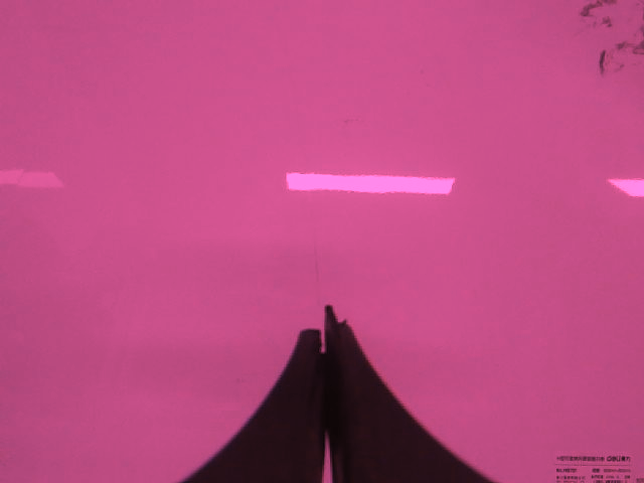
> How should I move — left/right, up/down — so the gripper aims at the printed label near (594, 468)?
0.144 m right and 0.142 m down
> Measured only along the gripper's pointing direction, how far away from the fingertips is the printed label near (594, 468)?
approx. 0.108 m
